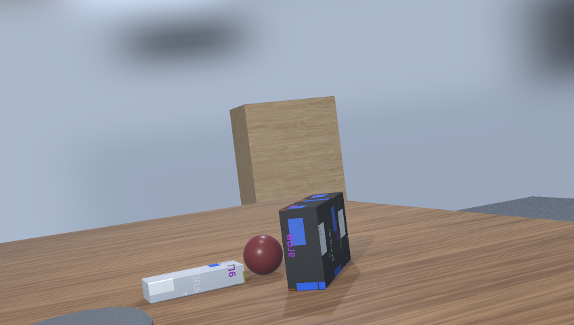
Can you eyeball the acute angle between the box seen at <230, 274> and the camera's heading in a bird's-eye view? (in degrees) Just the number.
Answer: 65
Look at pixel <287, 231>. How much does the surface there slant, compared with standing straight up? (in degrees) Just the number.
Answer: 0
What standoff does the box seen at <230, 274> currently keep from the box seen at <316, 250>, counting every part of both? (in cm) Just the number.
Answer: 5.4
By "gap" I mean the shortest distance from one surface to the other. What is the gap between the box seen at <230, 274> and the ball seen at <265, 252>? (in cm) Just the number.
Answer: 0.8
